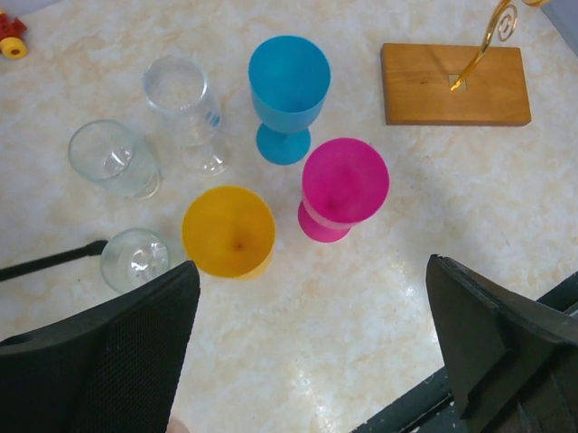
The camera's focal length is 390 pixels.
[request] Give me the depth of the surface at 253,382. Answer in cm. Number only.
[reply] 48.0
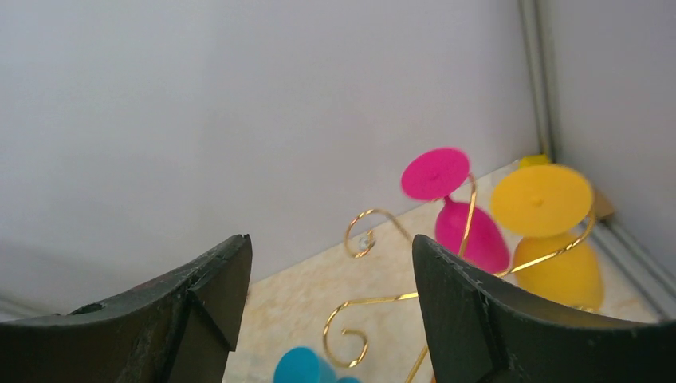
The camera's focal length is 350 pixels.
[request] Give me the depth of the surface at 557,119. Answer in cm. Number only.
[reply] 63.8
